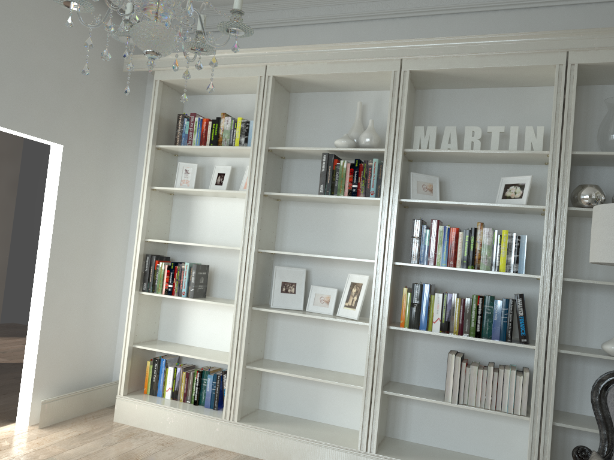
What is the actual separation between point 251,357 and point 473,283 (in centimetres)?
163

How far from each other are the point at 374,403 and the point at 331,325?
706mm

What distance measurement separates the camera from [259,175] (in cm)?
375

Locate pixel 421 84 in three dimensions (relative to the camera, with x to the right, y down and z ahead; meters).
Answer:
(0.79, -1.00, 3.67)

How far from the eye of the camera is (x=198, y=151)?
417cm

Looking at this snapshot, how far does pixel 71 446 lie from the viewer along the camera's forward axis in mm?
3445

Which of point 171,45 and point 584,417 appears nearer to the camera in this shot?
point 171,45

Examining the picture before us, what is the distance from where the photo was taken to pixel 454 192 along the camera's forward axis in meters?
3.62

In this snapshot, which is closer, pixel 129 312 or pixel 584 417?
pixel 584 417

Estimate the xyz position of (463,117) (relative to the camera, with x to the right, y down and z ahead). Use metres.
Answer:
(1.08, -0.77, 3.65)

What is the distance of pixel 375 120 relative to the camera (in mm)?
3869

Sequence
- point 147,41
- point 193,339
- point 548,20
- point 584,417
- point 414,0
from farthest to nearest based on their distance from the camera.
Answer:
point 193,339 → point 414,0 → point 548,20 → point 584,417 → point 147,41

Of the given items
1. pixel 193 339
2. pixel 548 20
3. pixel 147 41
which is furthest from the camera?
pixel 193 339

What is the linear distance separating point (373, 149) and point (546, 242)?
47.4 inches

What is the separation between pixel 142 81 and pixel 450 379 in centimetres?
344

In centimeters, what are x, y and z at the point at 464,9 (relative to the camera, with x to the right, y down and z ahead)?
(109, -153, 369)

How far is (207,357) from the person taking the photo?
386cm

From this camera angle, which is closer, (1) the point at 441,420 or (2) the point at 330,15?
(1) the point at 441,420

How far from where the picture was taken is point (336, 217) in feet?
12.8

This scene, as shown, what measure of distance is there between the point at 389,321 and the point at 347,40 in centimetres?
211

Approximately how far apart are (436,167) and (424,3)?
46.5 inches

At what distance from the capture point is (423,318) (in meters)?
3.33

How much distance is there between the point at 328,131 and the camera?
13.1 ft
